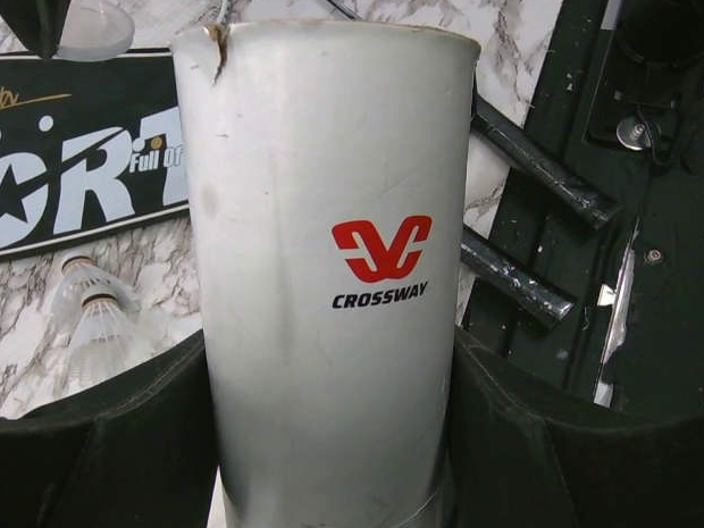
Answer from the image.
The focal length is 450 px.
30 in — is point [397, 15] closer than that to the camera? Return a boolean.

True

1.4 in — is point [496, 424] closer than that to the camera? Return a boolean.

False

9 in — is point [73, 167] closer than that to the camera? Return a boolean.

False

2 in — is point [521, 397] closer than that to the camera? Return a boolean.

False

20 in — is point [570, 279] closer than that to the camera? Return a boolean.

True

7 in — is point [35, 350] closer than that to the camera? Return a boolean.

False

